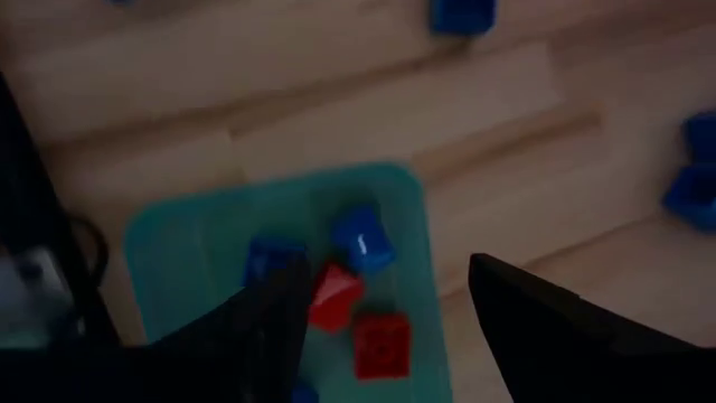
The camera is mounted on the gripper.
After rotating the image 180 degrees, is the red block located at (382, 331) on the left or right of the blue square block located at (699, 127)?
right
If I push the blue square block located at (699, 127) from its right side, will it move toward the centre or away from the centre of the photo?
toward the centre
